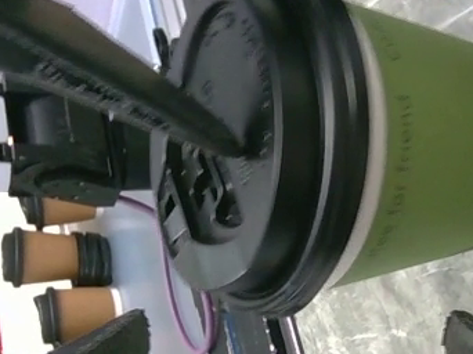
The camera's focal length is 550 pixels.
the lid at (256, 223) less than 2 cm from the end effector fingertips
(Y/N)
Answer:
N
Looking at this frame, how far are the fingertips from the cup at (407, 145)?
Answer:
roughly 2.2 in
